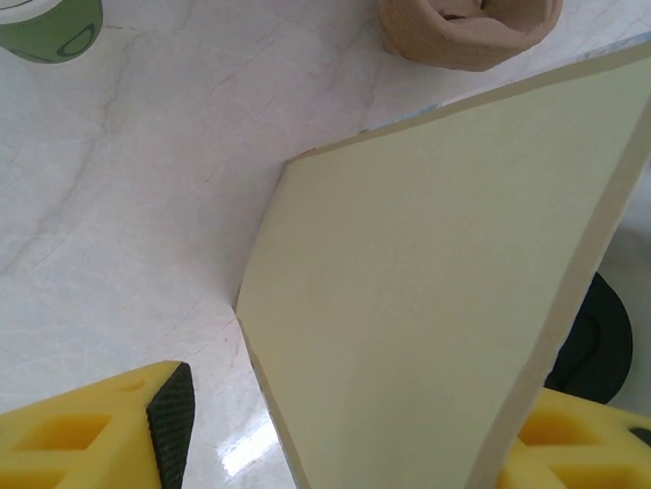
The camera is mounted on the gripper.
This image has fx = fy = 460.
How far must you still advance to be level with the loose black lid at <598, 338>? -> Roughly 4.5 in
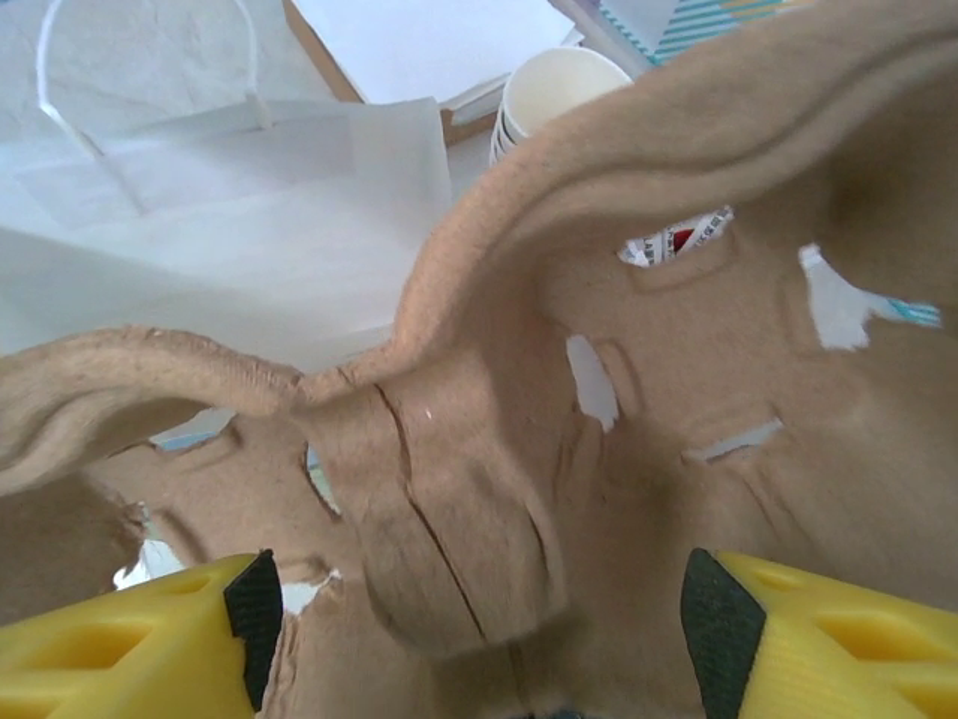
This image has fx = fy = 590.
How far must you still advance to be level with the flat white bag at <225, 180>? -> Roughly 7.3 in
